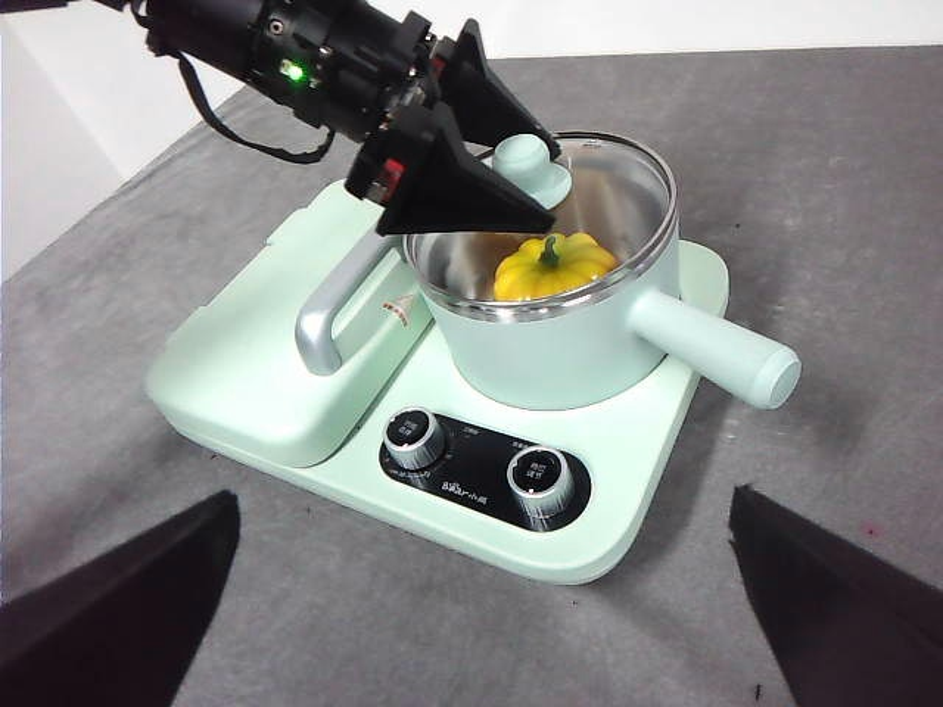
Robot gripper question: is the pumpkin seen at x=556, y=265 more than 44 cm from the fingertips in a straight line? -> nope
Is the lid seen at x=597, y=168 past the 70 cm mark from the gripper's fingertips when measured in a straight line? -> nope
